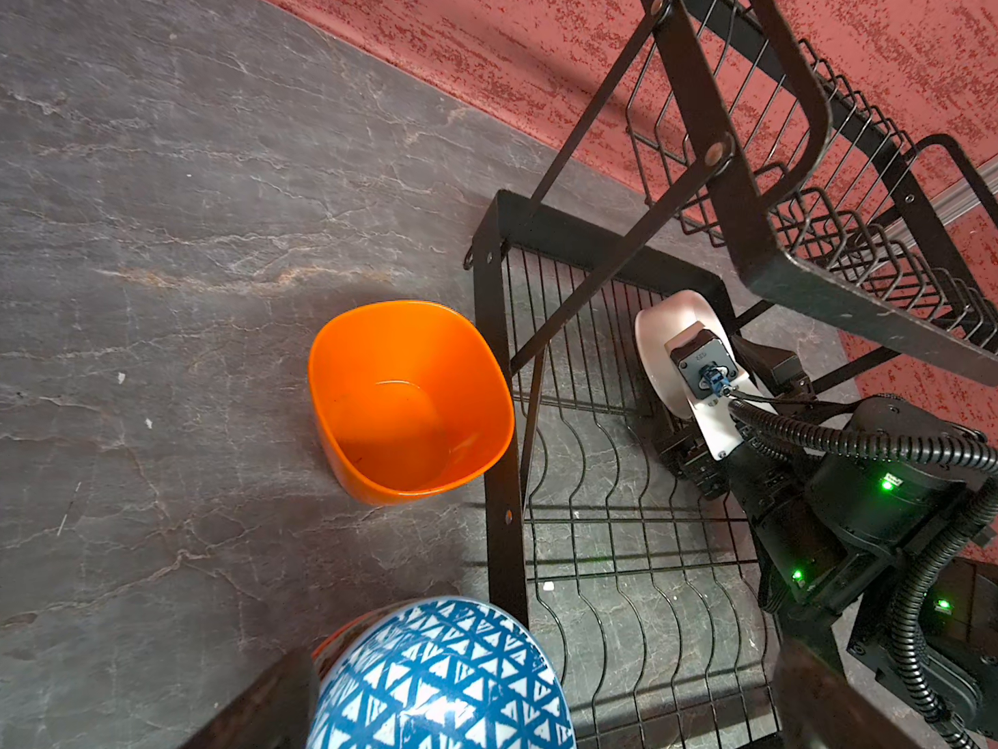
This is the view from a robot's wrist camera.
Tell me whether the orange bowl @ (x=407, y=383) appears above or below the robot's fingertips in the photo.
Above

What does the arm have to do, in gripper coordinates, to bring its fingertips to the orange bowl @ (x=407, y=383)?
102 mm left / 51 mm down / 248 mm forward

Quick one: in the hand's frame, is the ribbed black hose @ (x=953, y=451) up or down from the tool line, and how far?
28 mm down

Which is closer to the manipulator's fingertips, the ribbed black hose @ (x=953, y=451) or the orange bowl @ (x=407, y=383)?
The ribbed black hose

